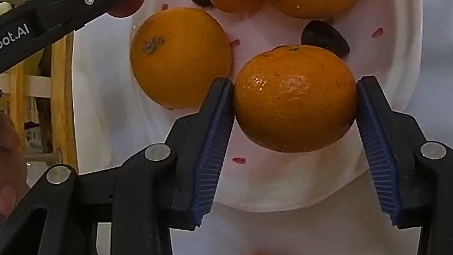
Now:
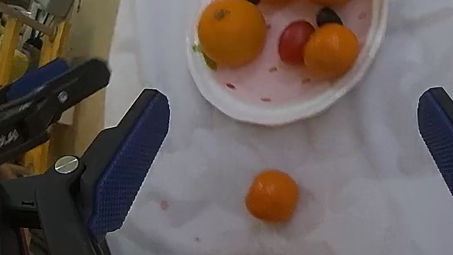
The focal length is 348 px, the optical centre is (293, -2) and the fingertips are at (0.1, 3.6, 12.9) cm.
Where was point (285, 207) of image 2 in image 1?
out of view
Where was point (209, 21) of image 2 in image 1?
[139, 54]
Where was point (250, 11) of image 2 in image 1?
[201, 27]
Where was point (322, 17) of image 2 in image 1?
[307, 37]
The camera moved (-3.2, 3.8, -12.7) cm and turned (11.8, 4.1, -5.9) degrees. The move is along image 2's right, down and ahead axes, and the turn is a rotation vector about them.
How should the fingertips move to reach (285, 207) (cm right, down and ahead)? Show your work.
In image 1: out of view, so can't triangulate
Estimated depth ≈ 22.3 cm
Right of the camera ≈ -0.6 cm
Down from the camera ≈ 15.4 cm
From the fingertips = (right, down, depth) - fingertips = (-0.6, 15.4, 22.3) - (0.1, 3.6, 12.9) = (-0.7, 11.8, 9.4) cm
Between the fingers? no
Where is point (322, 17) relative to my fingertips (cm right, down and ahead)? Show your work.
In image 1: (307, 37)
Lens distortion: small
Without the rotation = (307, 37) rotated by (-11.8, -4.1, 5.9) degrees = (274, 112)
Shift in y = 112 - 17 = 95 px
Pixels from centre = 112 - (-2) = 114 px
Depth = (focal length × move down - pixels from centre × move ahead) / shift = (348 × 3.8 - 114 × (-12.7)) / 95 = (1322.4 - (-1447.8)) / 95 = 2770.2 / 95 = 29.2 cm
Right of the camera = (x - centre x) × depth / focal length = (322 - 293) × 29.2 / 348 = 2.4 cm
Down from the camera = (y - centre y) × depth / focal length = (17 - (-2)) × 29.2 / 348 = 1.6 cm
From the fingertips = (right, down, depth) - fingertips = (2.4, 1.6, 29.2) - (0.1, 3.6, 12.9) = (2.3, -2.0, 16.3) cm
Between the fingers? no
